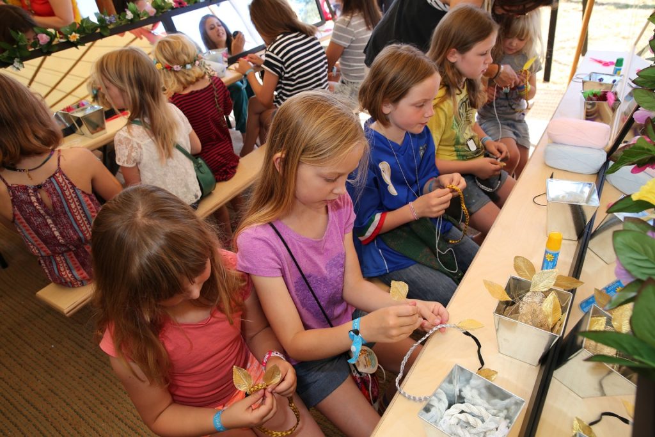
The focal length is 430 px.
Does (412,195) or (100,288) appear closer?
(100,288)

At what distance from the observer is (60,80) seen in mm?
2602

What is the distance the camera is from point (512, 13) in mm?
2297

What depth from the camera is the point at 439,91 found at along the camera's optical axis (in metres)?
2.02

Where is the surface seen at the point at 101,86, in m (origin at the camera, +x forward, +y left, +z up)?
(2.18, 1.15, 0.67)

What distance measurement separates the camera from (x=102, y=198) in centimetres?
234

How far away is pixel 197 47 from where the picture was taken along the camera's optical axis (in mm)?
3146

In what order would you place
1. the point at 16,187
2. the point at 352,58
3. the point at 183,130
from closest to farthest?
the point at 16,187, the point at 183,130, the point at 352,58

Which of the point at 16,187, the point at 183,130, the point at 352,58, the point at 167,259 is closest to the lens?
the point at 167,259

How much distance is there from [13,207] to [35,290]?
3.91 feet

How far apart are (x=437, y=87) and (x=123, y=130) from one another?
153 centimetres

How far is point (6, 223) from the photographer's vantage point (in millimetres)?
2463

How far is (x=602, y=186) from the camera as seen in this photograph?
1.59 m

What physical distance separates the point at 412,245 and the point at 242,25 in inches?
103

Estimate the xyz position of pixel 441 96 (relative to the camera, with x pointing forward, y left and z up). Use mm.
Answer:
(2018, -536, 570)

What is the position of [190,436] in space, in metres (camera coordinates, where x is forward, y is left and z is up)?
(1.16, 0.37, -0.59)

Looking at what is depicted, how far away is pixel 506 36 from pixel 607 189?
1.41 meters

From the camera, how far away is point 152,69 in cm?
216

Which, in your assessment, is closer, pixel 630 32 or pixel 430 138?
pixel 430 138

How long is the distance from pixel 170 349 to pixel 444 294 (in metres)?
1.00

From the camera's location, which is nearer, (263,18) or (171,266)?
(171,266)

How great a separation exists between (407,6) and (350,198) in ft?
4.88

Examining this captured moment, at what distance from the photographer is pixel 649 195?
636 millimetres
